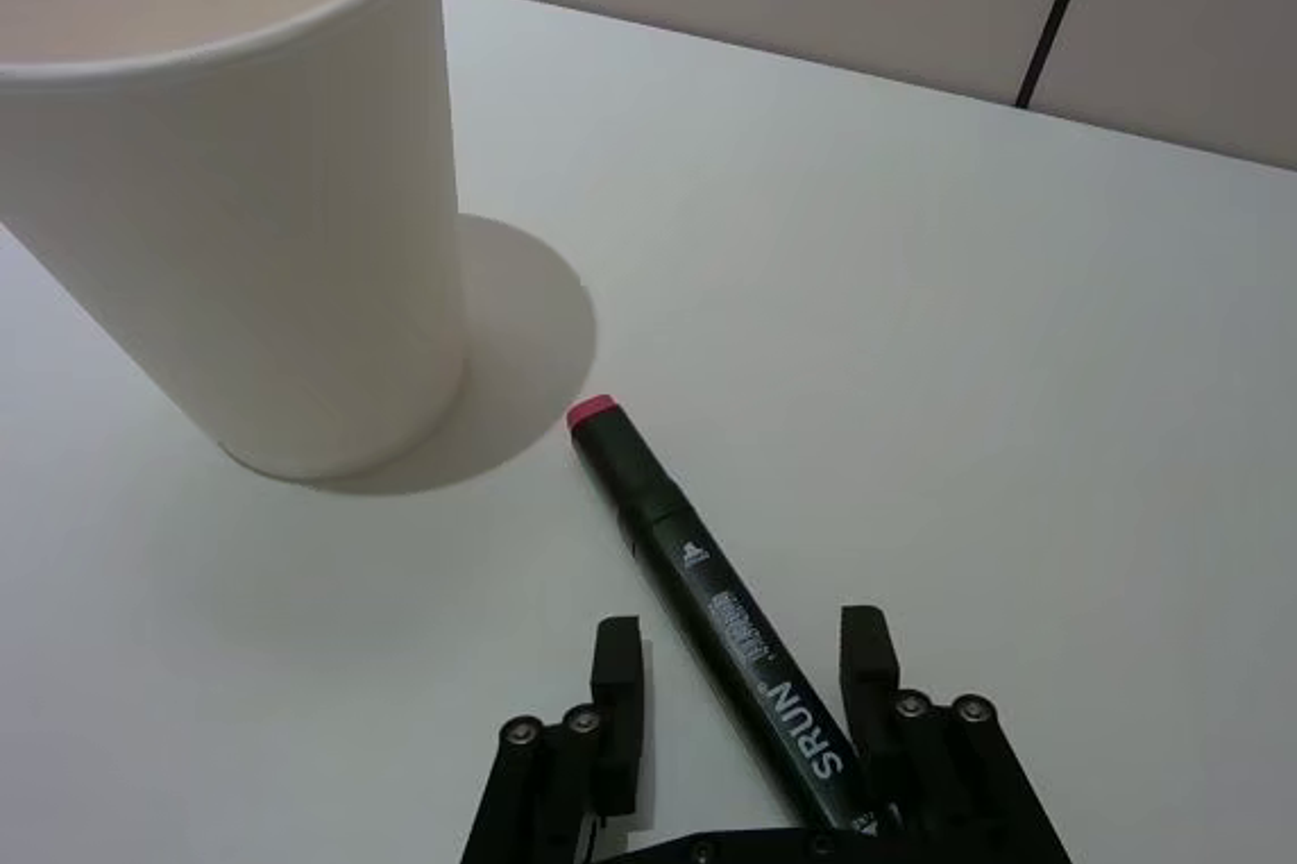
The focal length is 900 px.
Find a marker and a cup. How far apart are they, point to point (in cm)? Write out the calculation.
Marker: pixel (704, 588), depth: about 18.0 cm
Cup: pixel (230, 191), depth: about 12.7 cm
Offset across the image: about 9.5 cm
Depth offset = 18.0 - 12.7 = 5.3 cm
Total distance = sqrt(offset across the image^2 + depth offset^2) = sqrt(9.5^2 + 5.3^2) = 10.9 cm
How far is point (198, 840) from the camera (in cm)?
16.1
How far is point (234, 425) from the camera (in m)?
0.18
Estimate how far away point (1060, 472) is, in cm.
22.0
